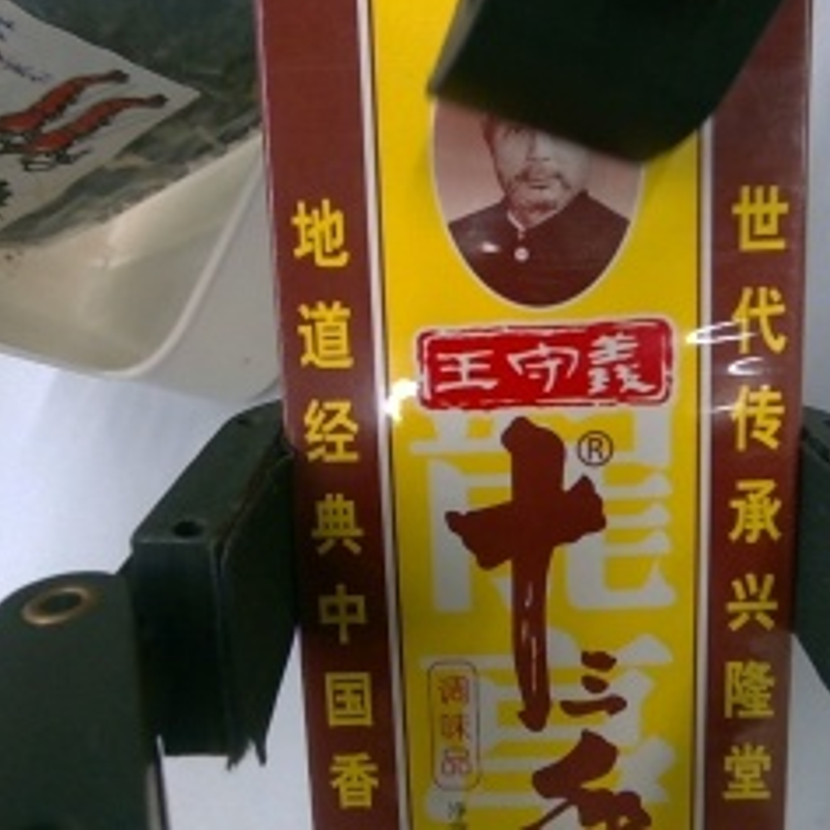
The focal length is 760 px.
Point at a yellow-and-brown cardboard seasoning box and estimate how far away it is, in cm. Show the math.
Pixel: (541, 292)
Opposite edges: (288, 409), (800, 409)
Apparent size = 800 - 288 = 512 px
Real size: about 5.3 cm
Distance = focal length * real size / apparent size = 760 * 5.3 / 512 = 7.9 cm
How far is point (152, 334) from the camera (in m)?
0.277
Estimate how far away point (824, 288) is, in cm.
16.8
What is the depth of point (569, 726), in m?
0.083
